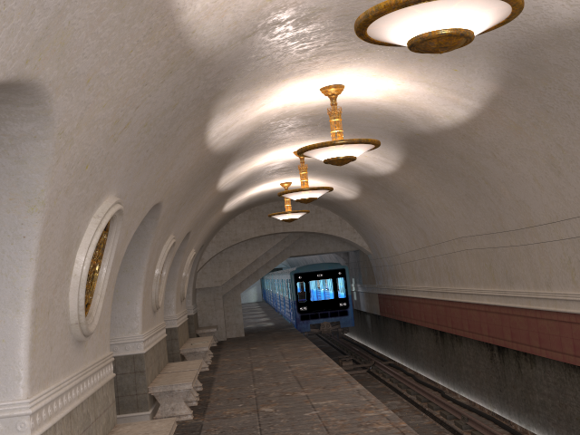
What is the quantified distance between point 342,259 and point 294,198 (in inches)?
666

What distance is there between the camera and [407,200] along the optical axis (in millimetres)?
16106

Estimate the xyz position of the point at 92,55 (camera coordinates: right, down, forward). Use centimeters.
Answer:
(-105, -86, 426)

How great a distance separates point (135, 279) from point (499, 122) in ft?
17.2

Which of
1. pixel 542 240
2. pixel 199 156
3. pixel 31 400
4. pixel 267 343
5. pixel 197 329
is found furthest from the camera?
pixel 197 329

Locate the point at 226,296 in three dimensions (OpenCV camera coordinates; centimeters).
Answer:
(-206, 256, 2608)

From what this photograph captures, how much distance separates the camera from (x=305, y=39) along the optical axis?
24.0ft

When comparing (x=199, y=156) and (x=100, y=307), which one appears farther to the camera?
(x=199, y=156)

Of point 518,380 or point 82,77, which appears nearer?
point 82,77

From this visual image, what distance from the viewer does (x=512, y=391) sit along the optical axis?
13.3 metres

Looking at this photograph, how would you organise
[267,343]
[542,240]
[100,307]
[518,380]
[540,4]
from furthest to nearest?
[267,343]
[518,380]
[542,240]
[100,307]
[540,4]

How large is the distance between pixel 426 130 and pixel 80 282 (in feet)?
20.7

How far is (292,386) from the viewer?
13315 mm

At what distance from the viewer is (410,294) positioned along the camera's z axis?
19.9 metres

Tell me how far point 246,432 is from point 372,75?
14.8ft

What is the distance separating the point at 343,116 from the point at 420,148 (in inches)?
59.5

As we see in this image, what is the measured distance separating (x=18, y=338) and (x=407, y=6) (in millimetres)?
3124

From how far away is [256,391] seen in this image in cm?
1323

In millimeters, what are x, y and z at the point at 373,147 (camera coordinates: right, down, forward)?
(1006, -843, 9599)

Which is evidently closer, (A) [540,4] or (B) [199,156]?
(A) [540,4]

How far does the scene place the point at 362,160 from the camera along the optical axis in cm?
1493

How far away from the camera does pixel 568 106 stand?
25.8 ft

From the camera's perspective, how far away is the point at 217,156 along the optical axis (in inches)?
438
